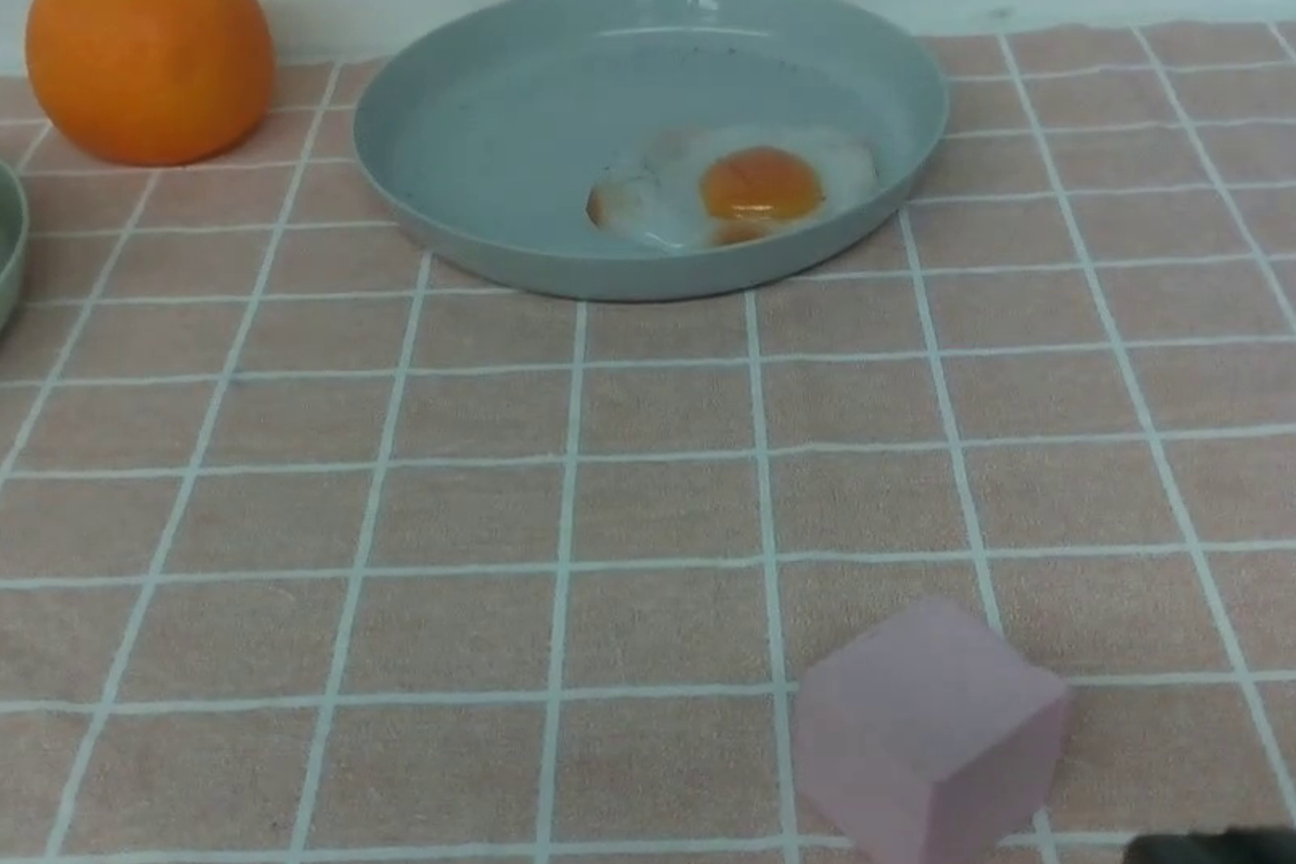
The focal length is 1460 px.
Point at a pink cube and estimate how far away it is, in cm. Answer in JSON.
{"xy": [930, 732], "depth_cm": 25.1}
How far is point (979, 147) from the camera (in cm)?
47.3
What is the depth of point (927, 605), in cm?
27.4
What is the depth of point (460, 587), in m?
0.337
